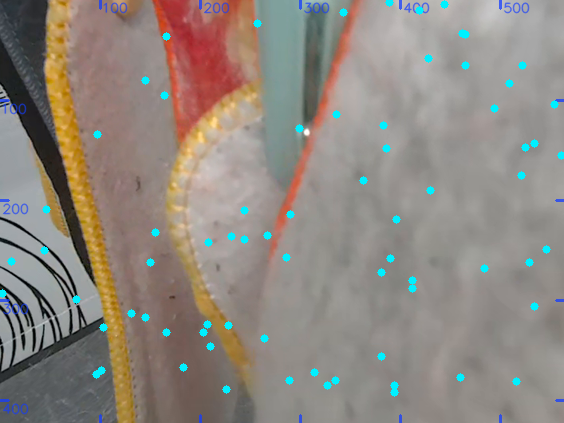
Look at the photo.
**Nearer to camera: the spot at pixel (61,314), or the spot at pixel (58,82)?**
the spot at pixel (58,82)

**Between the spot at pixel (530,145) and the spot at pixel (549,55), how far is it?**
0.7cm

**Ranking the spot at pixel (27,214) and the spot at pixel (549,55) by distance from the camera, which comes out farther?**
the spot at pixel (27,214)

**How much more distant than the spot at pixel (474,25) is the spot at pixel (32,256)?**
53.7cm

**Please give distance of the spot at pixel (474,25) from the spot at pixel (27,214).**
59.4cm

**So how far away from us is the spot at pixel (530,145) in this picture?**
4.6cm

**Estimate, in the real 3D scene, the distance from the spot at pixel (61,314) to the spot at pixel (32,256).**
7.7cm

